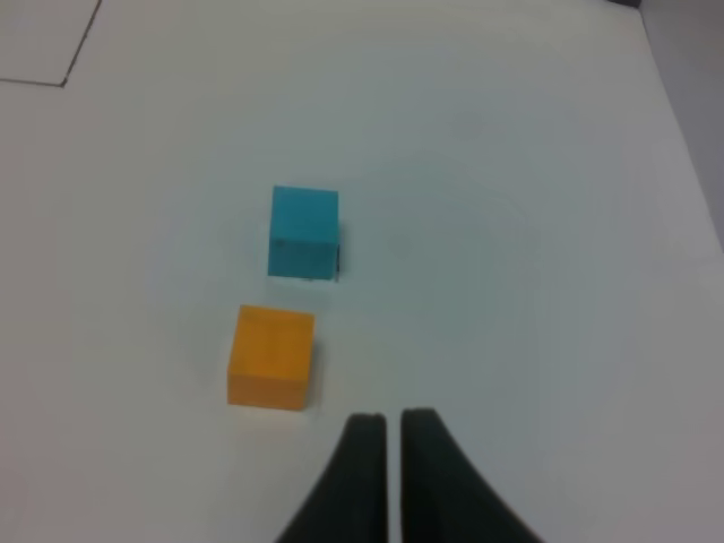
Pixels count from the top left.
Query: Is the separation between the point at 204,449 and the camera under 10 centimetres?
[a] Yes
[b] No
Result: [b] No
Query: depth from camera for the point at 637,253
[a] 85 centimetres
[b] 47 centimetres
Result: [b] 47 centimetres
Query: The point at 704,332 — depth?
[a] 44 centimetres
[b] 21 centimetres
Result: [a] 44 centimetres
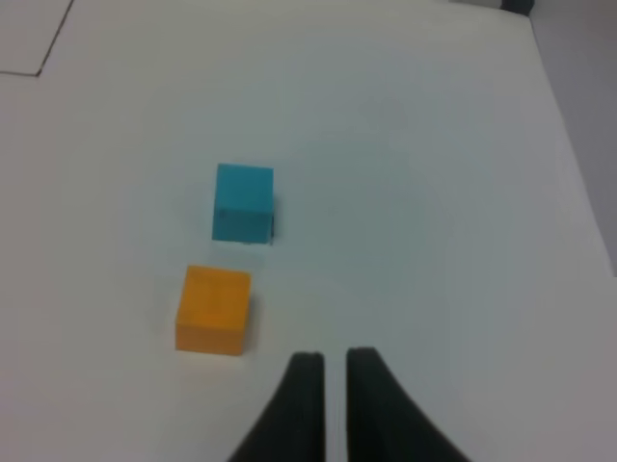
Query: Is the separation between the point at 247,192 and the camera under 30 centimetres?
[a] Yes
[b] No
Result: [b] No
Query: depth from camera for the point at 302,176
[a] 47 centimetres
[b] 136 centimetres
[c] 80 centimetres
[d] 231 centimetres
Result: [a] 47 centimetres
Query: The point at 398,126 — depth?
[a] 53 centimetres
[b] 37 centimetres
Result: [a] 53 centimetres
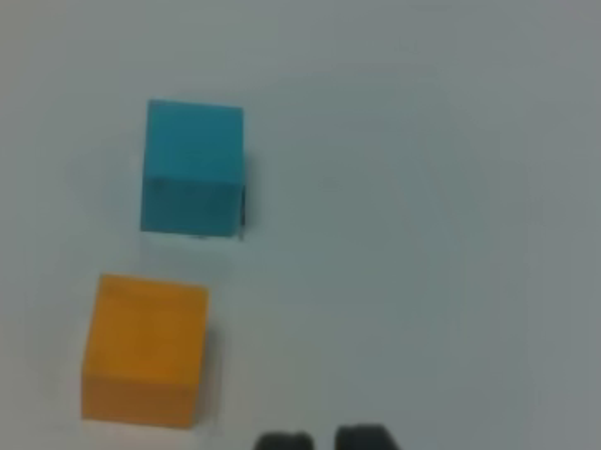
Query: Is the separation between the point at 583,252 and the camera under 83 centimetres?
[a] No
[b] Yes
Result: [b] Yes
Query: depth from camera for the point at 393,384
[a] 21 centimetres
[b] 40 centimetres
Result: [b] 40 centimetres
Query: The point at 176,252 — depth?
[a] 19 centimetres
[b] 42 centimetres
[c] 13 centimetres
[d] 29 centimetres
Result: [b] 42 centimetres
